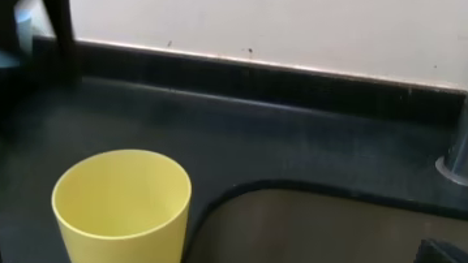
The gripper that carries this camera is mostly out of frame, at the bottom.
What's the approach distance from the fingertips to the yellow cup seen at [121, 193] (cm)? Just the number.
14.1
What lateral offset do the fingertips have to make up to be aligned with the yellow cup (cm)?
left 5.6
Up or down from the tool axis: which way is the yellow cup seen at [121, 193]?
down
